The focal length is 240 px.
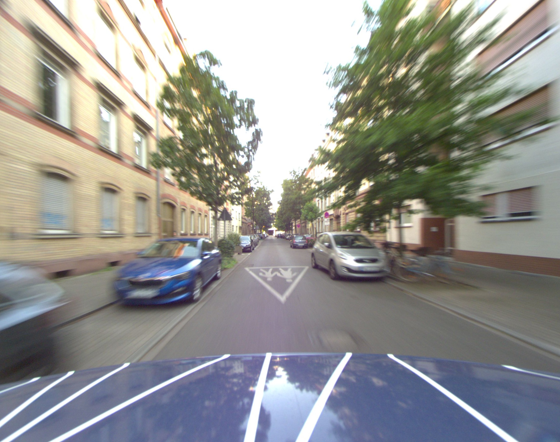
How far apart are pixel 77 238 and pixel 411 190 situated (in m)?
10.6

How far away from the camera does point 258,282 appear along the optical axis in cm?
793

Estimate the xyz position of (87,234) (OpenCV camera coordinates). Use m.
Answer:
(-6.91, 0.49, 8.12)

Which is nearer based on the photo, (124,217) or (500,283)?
(500,283)

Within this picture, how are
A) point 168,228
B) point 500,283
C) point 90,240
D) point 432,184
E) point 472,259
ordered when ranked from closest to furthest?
point 432,184, point 500,283, point 90,240, point 472,259, point 168,228

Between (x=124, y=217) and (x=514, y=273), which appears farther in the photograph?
(x=124, y=217)

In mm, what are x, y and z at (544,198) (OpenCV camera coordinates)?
(8011, -641, 7680)

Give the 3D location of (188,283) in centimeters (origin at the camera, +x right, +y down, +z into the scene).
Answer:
(-193, 132, 479)

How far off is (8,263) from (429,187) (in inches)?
423

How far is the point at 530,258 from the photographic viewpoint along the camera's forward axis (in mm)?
7990

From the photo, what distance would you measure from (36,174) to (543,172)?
49.0ft

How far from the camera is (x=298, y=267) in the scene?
11.0 meters

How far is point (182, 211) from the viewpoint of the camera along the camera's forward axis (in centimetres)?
1752

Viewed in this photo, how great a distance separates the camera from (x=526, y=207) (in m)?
8.24

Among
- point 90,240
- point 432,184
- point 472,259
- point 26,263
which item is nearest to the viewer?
point 432,184

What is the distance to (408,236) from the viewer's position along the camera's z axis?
49.0ft

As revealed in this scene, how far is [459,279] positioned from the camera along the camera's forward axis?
6810 mm

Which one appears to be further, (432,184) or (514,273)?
(514,273)

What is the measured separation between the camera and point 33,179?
630 cm

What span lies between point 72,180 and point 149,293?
19.9 ft

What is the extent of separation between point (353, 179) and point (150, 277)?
279 inches

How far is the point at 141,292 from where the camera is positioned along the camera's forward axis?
4339 millimetres

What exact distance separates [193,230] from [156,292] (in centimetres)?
1640
